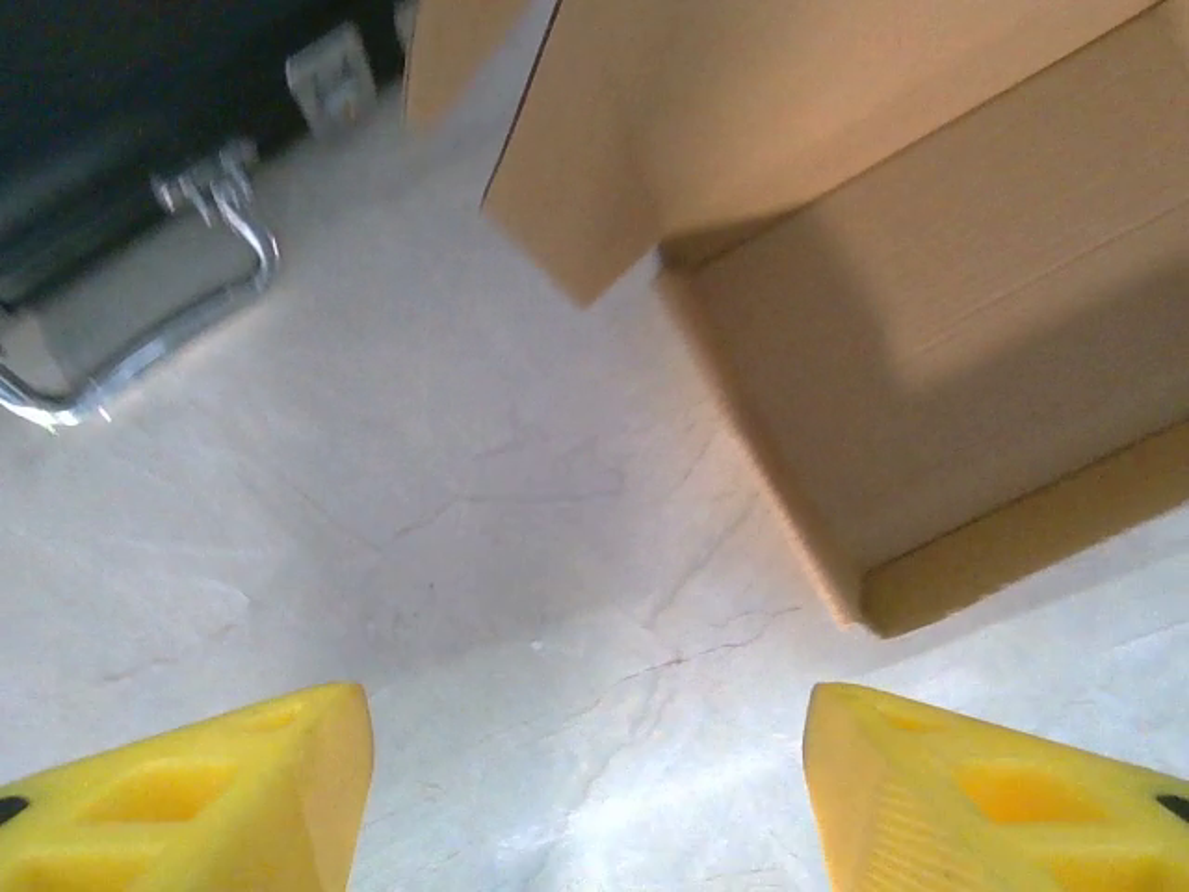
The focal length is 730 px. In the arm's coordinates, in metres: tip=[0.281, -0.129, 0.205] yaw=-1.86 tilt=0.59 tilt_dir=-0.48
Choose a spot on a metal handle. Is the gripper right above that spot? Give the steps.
Metal handle: at (216, 186)
Spot straight below the gripper: (524, 602)
Offset right in the picture ≈ -0.102 m
Offset up in the picture ≈ 0.137 m
Picture right, in the arm's axes = (cos(yaw), sin(yaw)) = (cos(-1.86), sin(-1.86)) = (-0.285, -0.958)
Picture up, in the arm's axes = (-sin(yaw), cos(yaw)) = (0.958, -0.285)
Move = offset right * picture right + offset up * picture up = -0.102 * (-0.285, -0.958) + 0.137 * (0.958, -0.285) = (0.160, 0.059) m
Goal = tip + move = (0.281, -0.129) + (0.160, 0.059) = (0.441, -0.070) m
Distance to move = sqrt(0.160^2 + 0.059^2) = 0.171 m
Lined up (within 0.02 m)? 0.171 >= 0.02, so no
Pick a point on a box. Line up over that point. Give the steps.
Box: at (911, 205)
Spot straight below the gripper: (524, 602)
Offset right in the picture ≈ 0.142 m
Offset up in the picture ≈ 0.146 m
Picture right, in the arm's axes = (cos(yaw), sin(yaw)) = (cos(-1.86), sin(-1.86)) = (-0.285, -0.958)
Picture up, in the arm's axes = (-sin(yaw), cos(yaw)) = (0.958, -0.285)
Move = offset right * picture right + offset up * picture up = 0.142 * (-0.285, -0.958) + 0.146 * (0.958, -0.285) = (0.099, -0.178) m
Goal = tip + move = (0.281, -0.129) + (0.099, -0.178) = (0.380, -0.307) m
Distance to move = sqrt(0.099^2 + (-0.178)^2) = 0.204 m
Lined up before moving (within 0.02 m)? 0.204 >= 0.02, so no
